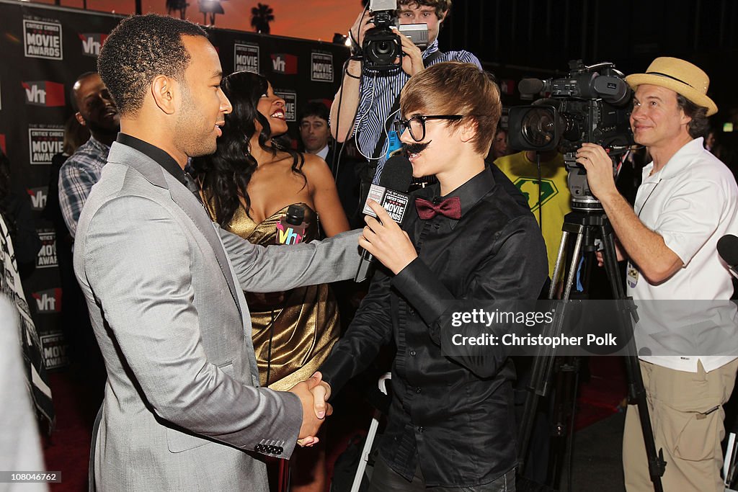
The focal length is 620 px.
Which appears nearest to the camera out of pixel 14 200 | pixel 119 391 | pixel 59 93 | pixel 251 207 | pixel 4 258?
pixel 119 391

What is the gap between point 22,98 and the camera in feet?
16.2

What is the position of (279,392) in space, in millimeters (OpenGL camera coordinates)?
(-226, -370, -1556)

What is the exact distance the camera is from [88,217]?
1.37 meters

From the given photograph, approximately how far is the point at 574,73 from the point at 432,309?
138 cm

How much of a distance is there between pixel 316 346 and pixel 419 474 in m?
1.22

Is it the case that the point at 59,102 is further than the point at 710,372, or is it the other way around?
the point at 59,102

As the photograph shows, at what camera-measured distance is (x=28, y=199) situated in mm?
4281

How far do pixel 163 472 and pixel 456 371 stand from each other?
77cm

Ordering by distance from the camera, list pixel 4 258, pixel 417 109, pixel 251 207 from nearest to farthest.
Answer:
pixel 417 109 → pixel 4 258 → pixel 251 207

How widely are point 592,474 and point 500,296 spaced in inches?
100.0

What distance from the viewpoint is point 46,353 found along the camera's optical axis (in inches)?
199

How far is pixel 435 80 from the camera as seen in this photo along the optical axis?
1733mm

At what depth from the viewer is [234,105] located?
2861mm

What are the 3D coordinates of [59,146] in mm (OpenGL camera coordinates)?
(-2608, 838, -5211)

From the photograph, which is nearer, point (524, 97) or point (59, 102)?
point (524, 97)

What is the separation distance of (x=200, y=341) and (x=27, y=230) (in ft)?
10.8

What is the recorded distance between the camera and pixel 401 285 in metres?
1.60

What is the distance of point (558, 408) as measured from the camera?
103 inches

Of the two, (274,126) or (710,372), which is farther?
(274,126)

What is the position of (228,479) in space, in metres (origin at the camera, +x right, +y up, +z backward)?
(-0.34, -0.57, -1.50)

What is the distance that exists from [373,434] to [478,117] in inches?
49.6

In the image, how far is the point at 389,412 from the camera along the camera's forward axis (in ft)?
6.03
